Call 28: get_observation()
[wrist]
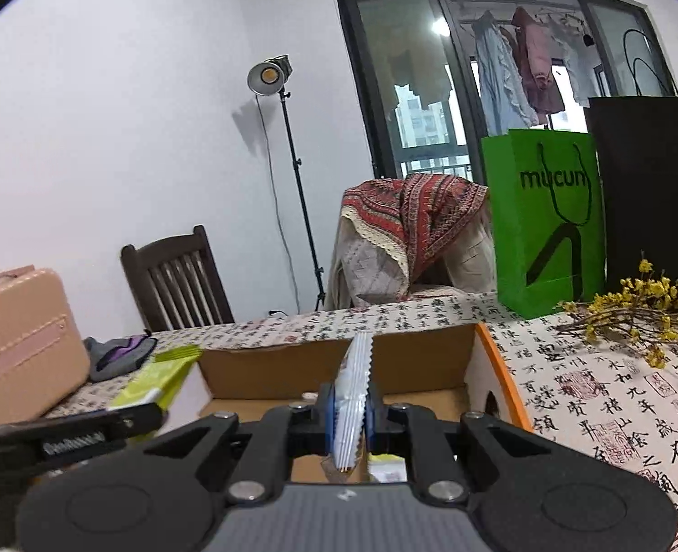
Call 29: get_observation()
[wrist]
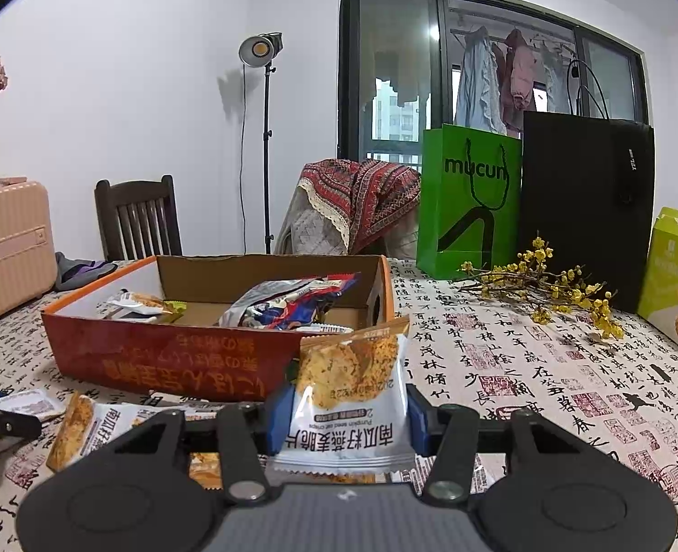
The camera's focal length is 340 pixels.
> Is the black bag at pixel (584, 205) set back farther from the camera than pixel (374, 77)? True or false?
false
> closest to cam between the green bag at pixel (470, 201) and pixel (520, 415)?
Comparing the green bag at pixel (470, 201) and pixel (520, 415), the smaller distance from the camera belongs to pixel (520, 415).
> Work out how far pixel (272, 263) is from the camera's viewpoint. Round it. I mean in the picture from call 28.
Seen from the camera, pixel (272, 263) lies at a depth of 1.8 meters.
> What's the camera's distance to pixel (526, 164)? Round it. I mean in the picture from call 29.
The image puts pixel (526, 164) at a depth of 0.5 meters.
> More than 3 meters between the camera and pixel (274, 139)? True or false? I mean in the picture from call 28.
false
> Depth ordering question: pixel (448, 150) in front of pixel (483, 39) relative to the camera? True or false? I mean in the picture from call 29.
true
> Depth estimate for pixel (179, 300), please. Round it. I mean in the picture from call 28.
The camera sees pixel (179, 300) at a depth of 1.0 meters.
